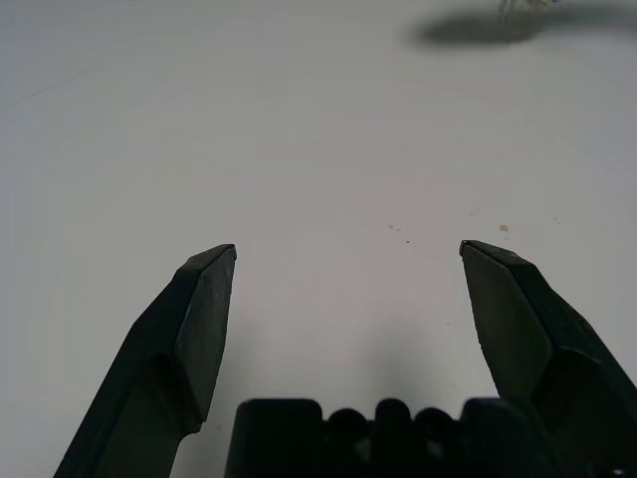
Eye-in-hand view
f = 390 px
distance from camera to pixel column 532, row 290?
A: 8.8 cm B: 4.6 cm C: 2.4 cm D: 16.8 cm
A
Please report the distance between the lens and pixel column 196, row 144.
A: 32.7 cm B: 53.3 cm C: 20.0 cm
A
Length of the straight line joining pixel column 147, row 120 and pixel column 68, row 402?
A: 10.2 cm B: 25.6 cm C: 16.2 cm D: 40.5 cm
B
